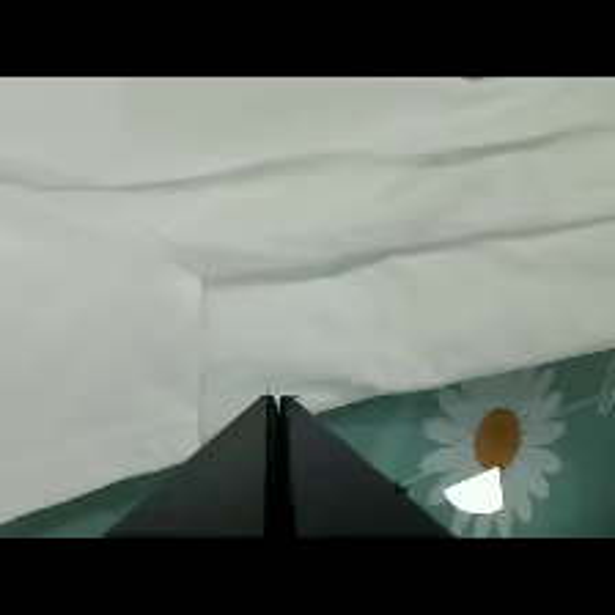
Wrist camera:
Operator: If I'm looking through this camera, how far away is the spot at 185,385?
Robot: 30.0 centimeters
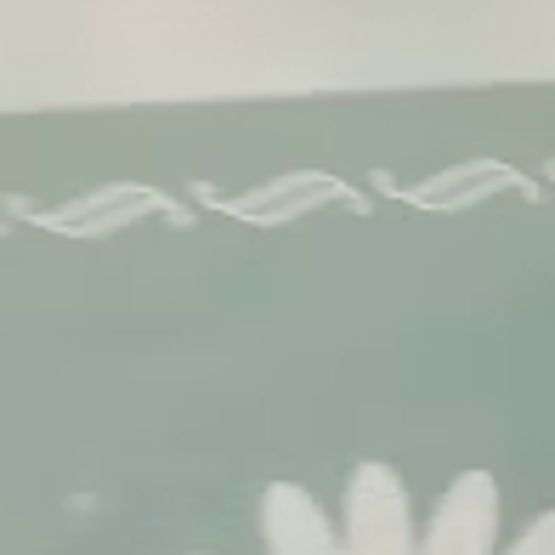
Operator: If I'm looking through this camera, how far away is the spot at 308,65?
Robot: 26.5 centimeters
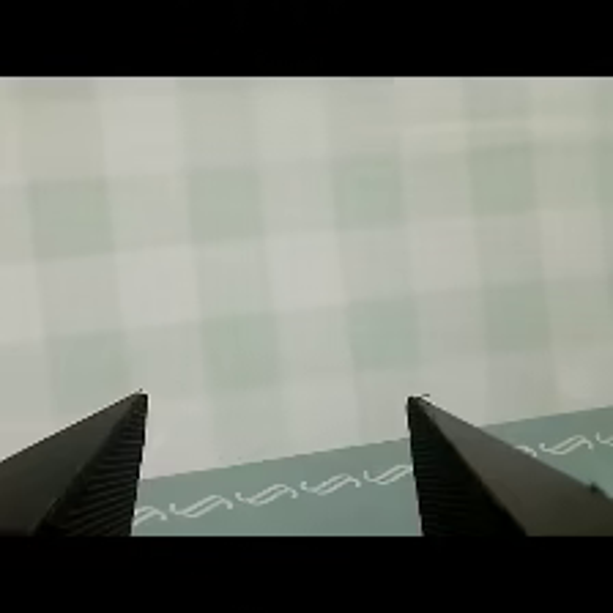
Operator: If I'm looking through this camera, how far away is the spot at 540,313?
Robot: 37.3 centimeters
